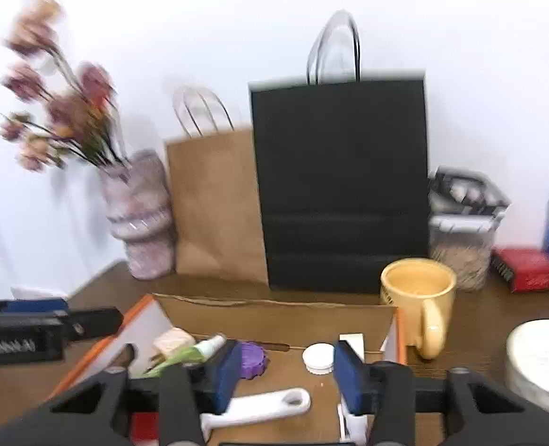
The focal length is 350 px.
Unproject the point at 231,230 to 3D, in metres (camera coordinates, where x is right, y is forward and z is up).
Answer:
(-0.076, 0.616, -0.012)

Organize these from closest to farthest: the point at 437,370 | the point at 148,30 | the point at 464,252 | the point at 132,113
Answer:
the point at 437,370 < the point at 464,252 < the point at 148,30 < the point at 132,113

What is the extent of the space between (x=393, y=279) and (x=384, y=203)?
0.360ft

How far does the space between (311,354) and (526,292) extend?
372 millimetres

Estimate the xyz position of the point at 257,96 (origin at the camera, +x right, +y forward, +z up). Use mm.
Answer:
(-26, 498, 188)

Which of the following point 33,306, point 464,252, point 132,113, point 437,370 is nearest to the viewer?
point 33,306

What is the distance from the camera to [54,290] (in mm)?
1019

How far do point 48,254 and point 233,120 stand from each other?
0.78 meters

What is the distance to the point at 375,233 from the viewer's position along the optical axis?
1.641 ft

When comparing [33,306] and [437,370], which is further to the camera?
[437,370]

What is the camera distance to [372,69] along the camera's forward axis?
524 mm

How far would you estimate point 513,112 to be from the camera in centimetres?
46.6

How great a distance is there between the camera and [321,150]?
490mm

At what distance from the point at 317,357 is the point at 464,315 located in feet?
0.75

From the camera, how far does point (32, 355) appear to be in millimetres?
128

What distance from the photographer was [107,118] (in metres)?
0.61

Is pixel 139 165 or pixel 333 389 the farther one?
pixel 139 165

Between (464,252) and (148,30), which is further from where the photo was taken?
(148,30)

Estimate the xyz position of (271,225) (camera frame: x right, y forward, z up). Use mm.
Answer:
(-4, 555, -4)

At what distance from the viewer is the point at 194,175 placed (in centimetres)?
63.3

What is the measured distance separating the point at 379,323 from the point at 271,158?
0.28 metres

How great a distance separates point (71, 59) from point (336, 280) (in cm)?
78.6

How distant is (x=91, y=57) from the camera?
66.8cm
